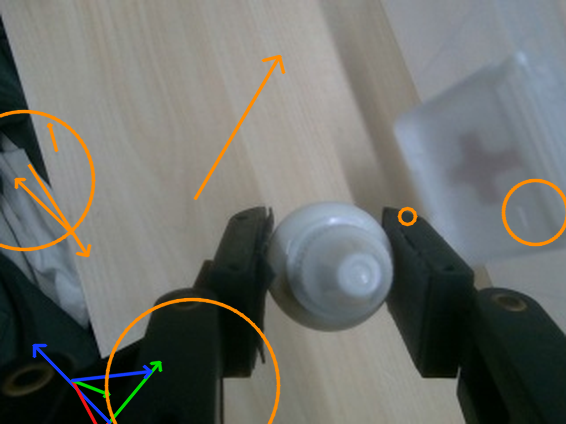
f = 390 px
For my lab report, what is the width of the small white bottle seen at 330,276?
2.7cm

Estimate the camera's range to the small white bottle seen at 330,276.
7.7cm

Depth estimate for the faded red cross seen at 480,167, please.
15.0cm

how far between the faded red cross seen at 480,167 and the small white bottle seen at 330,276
10.4cm

